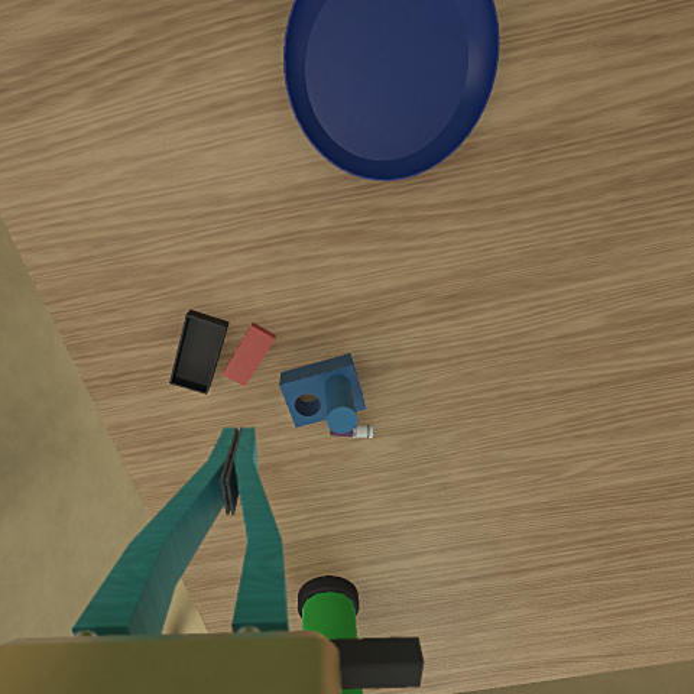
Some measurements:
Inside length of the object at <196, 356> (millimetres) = 79 mm
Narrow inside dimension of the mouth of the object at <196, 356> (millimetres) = 37 mm
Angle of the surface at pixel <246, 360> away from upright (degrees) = 90 degrees
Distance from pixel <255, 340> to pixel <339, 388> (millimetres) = 102 mm
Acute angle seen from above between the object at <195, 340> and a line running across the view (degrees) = 68 degrees
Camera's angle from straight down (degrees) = 24 degrees
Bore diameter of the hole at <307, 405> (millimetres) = 28 mm
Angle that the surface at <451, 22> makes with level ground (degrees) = 0 degrees
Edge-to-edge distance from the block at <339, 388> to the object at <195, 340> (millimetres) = 69 mm
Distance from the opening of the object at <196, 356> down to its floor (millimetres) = 14 mm
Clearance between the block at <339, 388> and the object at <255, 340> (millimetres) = 27 mm
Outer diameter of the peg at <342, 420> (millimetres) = 28 mm
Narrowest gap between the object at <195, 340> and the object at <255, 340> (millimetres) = 9 mm
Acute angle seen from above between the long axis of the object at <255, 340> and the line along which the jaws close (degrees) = 57 degrees
